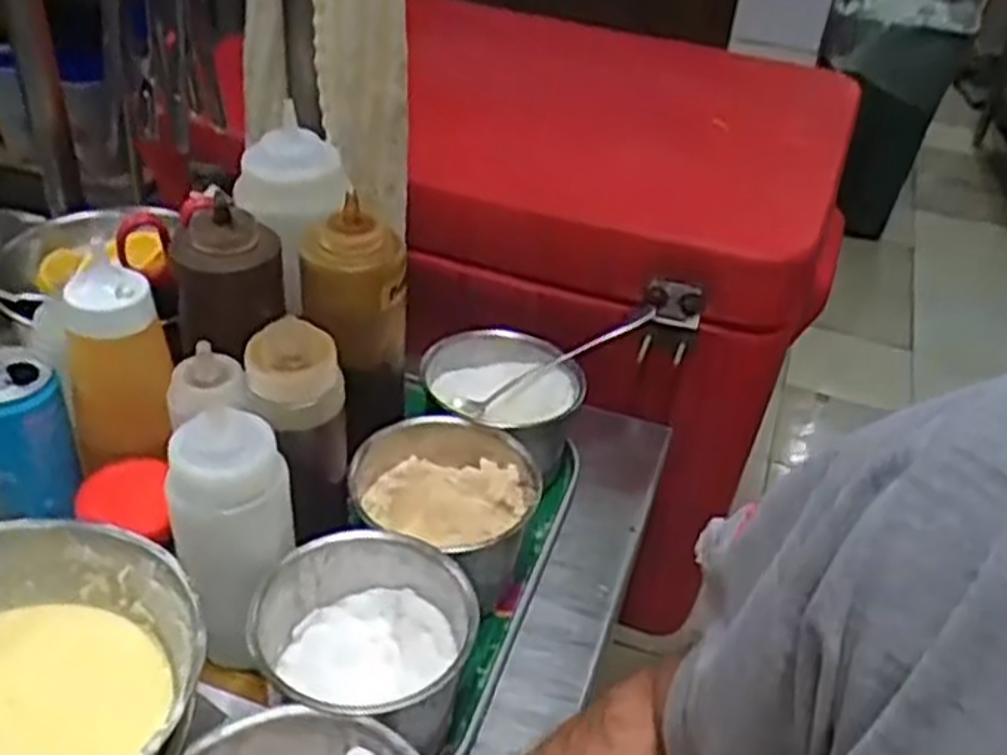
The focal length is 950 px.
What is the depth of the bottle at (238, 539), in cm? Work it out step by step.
Edge pixels: (220, 407), (245, 670)
Actual size ≈ 14.9 cm
Apparent size = √((245 - 220)² + (670 - 407)²) = 264 px
Depth = focal length × actual size / apparent size = 950 × 14.9 / 264 = 53.6 cm
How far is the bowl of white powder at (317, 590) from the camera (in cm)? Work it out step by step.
Edge pixels: (244, 636), (471, 584)
Actual size ≈ 13.0 cm
Apparent size = √((471 - 244)² + (636 - 584)²) = 233 px
Depth = focal length × actual size / apparent size = 950 × 13.0 / 233 = 53.0 cm
